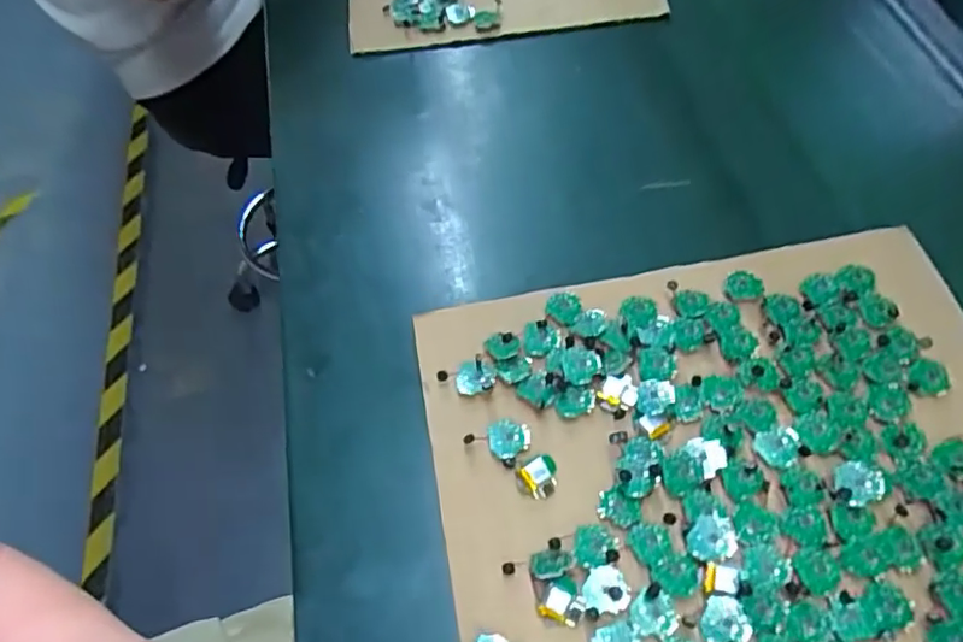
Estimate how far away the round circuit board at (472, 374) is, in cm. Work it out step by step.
Edges: (454, 376), (495, 376)
Physical span ≈ 2.6 cm
Span in the image = 495 - 454 = 41 px
Focal length ≈ 670 px
Depth = focal length × physical span / span in the image = 670 × 2.6 / 41 = 42.5 cm
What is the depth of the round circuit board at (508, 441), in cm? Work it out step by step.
Edges: (508, 418), (508, 463)
Physical span ≈ 2.7 cm
Span in the image = 463 - 418 = 45 px
Depth = focal length × physical span / span in the image = 670 × 2.7 / 45 = 40.2 cm
